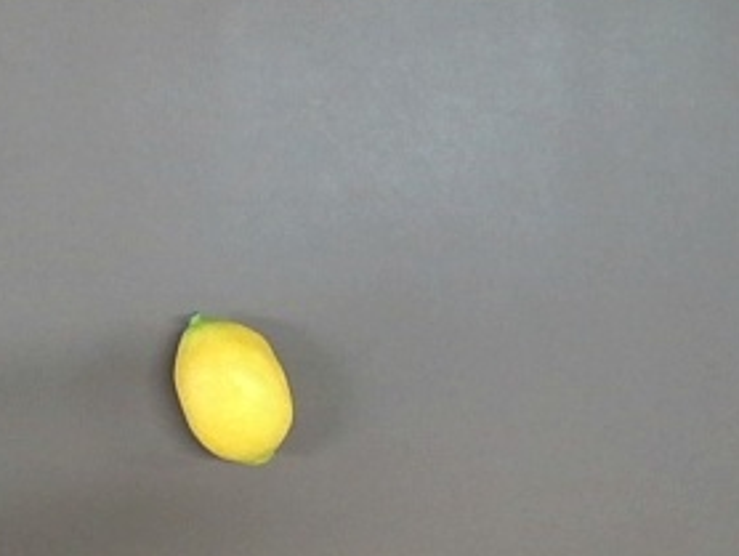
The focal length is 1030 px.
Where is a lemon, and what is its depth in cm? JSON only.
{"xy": [229, 381], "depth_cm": 56.7}
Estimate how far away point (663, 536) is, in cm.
63.5
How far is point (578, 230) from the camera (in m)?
0.61
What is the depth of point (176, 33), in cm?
58.7
